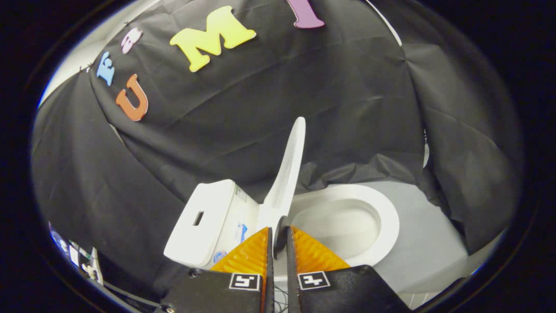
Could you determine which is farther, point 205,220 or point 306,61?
point 306,61

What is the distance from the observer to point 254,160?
1.089 meters

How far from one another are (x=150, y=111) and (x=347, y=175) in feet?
4.763

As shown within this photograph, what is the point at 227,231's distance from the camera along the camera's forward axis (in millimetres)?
427

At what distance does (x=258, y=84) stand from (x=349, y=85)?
1.490ft

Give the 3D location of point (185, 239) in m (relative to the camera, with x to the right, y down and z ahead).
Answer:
(-0.283, 0.283, 0.383)

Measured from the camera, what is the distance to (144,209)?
944 mm

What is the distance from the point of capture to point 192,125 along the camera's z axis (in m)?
0.927

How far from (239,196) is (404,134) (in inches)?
36.39

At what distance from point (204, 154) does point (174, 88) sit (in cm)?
56.5

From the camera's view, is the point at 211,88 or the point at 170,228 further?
the point at 170,228

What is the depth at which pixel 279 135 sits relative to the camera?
3.110ft

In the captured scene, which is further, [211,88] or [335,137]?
[335,137]

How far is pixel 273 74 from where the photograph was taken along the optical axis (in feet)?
2.324

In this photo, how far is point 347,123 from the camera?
859 mm

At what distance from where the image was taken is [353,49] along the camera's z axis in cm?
55.6

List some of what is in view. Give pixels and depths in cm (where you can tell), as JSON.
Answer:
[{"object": "toilet lid", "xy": [289, 170]}, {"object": "white tank", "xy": [207, 219], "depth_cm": 43.5}, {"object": "black cloth wall", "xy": [347, 103], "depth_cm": 78.1}, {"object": "seat ring", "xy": [383, 217]}]

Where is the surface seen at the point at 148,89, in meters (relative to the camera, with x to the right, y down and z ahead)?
(-0.838, -0.508, 0.735)
